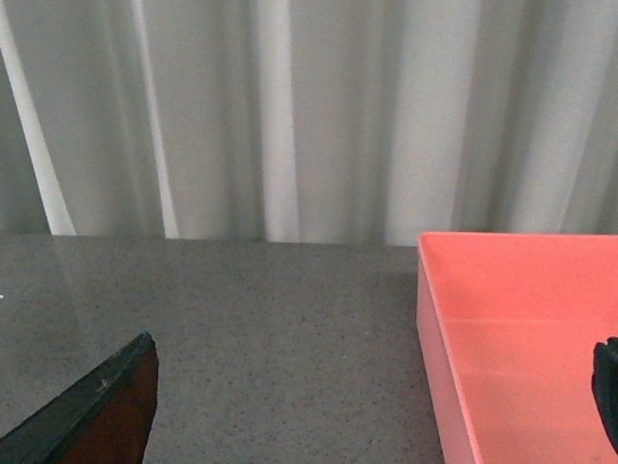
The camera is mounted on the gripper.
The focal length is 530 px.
> At what distance from the camera does the spot at column 249, row 88 appear, in centimeters?
~65.1cm
> At what distance from the camera does the spot at column 245, row 199 appear, in centimeters?
~73.9cm
> At what distance from the camera does the spot at column 37, row 369 appear, in centimeters?
~51.7cm
> At what distance from the camera does the spot at column 449, row 415 appear, in centimeters?
~37.0cm
> At what distance from the camera does the spot at column 23, row 436 appear, in centimeters?
~7.1cm
